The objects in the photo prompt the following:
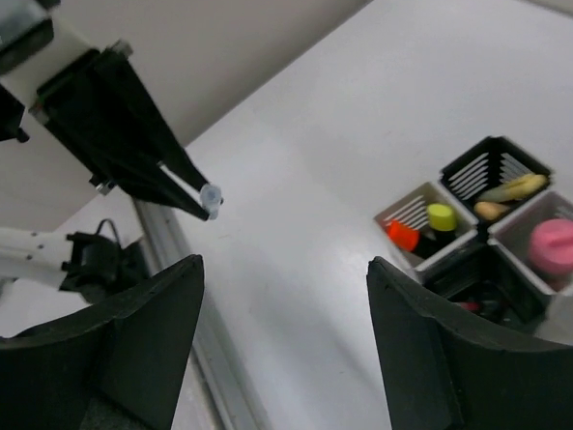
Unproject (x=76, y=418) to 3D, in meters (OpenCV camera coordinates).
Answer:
(-0.038, 0.037, 0.069)

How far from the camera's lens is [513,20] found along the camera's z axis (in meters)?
0.600

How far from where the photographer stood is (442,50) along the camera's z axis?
0.634m

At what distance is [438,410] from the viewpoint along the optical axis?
0.237ft

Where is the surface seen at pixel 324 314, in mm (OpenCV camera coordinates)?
(50, 132, 500)

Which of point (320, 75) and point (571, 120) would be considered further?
point (320, 75)

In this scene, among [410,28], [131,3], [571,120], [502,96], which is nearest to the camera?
[571,120]

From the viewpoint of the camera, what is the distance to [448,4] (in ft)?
2.232

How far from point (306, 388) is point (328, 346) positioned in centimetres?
5.7

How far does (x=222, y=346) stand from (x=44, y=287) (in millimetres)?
449

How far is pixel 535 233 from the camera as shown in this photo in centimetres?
32.0

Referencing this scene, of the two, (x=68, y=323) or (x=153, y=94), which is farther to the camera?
(x=153, y=94)

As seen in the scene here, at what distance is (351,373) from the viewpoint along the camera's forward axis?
45.0 centimetres

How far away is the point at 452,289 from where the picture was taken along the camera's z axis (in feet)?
1.337

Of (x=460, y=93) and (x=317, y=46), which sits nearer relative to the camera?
(x=460, y=93)

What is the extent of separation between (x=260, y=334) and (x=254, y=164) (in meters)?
0.306

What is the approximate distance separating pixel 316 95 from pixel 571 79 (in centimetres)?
39.8

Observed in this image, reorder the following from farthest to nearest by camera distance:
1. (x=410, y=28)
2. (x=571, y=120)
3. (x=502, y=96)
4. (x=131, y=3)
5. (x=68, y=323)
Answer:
(x=410, y=28), (x=131, y=3), (x=502, y=96), (x=571, y=120), (x=68, y=323)

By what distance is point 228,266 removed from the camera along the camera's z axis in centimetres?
60.5

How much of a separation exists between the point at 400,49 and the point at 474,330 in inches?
27.70

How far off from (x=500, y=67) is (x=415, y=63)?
0.441ft

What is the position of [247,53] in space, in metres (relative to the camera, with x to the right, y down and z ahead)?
(-0.080, -0.337, 0.791)

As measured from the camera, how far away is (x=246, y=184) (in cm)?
67.5
